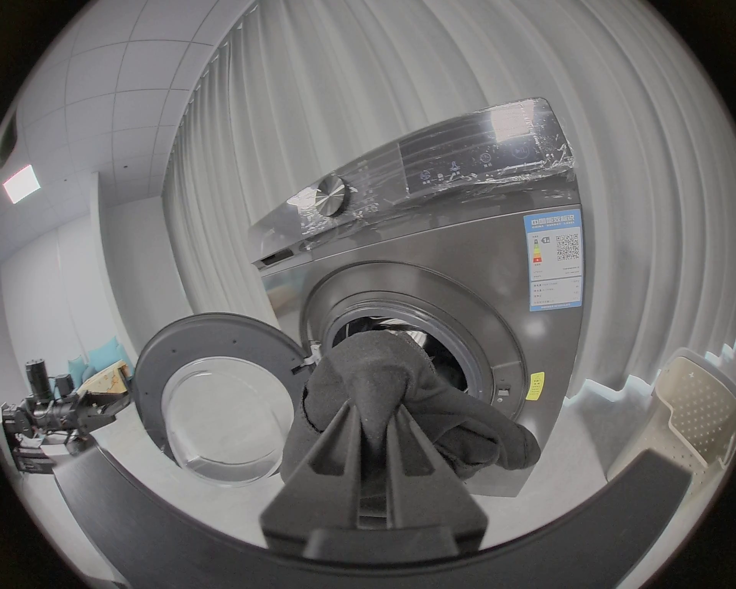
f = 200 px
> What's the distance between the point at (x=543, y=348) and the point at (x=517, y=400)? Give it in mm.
103 mm or so.
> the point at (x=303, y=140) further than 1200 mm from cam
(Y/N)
N
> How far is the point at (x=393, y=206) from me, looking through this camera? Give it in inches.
9.0 in, roughly.
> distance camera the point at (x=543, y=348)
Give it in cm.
Close to 19.9 cm.
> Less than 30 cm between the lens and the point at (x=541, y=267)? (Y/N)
Y
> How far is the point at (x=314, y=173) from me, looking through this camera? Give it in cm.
The camera is 80.8 cm from the point at (x=314, y=173).
